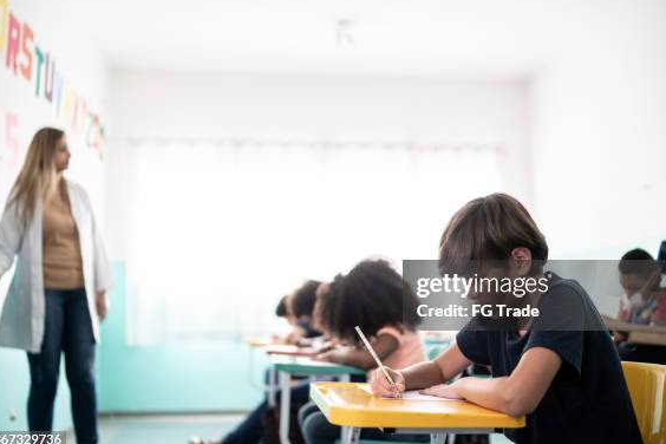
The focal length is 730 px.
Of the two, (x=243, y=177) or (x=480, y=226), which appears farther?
(x=243, y=177)

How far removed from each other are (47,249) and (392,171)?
10.5 ft

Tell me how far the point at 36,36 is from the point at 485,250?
3.09 m

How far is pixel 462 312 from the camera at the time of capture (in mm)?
2371

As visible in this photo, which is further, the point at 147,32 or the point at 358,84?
the point at 358,84

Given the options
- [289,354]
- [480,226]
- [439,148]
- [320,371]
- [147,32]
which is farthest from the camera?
[439,148]

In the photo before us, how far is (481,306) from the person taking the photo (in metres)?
1.48

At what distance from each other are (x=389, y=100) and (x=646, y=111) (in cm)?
219

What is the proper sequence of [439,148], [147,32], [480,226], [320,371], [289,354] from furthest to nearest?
[439,148]
[147,32]
[289,354]
[320,371]
[480,226]

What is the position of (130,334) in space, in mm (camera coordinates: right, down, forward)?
(-1478, 823, 5327)

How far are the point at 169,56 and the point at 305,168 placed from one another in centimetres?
130

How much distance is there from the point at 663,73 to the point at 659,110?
0.64 ft

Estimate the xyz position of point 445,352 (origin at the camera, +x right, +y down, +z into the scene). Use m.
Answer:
(0.26, 0.30, 1.68)

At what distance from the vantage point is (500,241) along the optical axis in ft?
4.55

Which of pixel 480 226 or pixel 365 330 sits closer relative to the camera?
pixel 480 226

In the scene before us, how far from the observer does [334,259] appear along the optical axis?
5499mm

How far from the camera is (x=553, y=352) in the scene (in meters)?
1.25

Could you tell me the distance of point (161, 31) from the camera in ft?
15.9

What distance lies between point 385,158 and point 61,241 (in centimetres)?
314

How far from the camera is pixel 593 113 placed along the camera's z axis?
4.74 meters

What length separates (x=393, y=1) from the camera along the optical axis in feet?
14.3

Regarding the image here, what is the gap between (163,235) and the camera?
5424 millimetres

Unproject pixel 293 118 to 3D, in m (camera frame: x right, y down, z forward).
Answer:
(-0.31, -0.81, 5.69)
